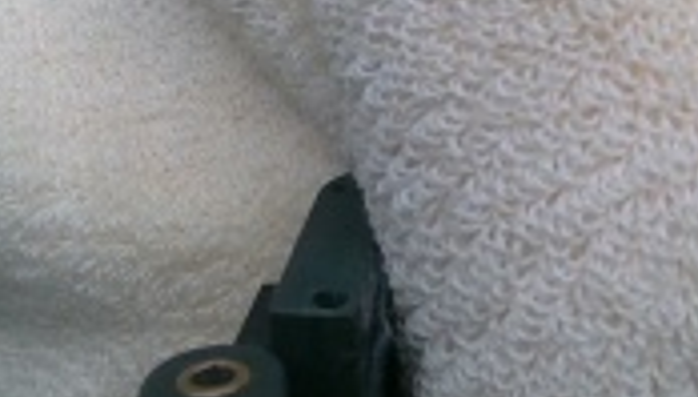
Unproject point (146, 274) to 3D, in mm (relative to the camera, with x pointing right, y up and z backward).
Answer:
(-22, -9, -101)

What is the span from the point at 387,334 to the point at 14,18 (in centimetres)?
5.6

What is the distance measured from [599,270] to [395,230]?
0.064 ft

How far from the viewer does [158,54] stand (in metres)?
0.100

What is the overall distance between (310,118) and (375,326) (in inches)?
1.18

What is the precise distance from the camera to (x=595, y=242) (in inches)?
2.92

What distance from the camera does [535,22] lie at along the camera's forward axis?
75 millimetres

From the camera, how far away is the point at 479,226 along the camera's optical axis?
77 millimetres

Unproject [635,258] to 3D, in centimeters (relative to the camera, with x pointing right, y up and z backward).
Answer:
(2.5, -0.5, -7.4)

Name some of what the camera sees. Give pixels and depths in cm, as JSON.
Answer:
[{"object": "towel", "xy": [571, 6], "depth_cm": 7.4}]

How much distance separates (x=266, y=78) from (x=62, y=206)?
2.6 cm

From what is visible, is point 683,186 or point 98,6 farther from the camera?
point 98,6

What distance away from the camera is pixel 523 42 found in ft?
0.246

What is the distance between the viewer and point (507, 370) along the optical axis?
7.7 centimetres

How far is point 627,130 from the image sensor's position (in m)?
0.073

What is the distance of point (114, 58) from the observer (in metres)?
0.101

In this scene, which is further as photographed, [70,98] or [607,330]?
[70,98]
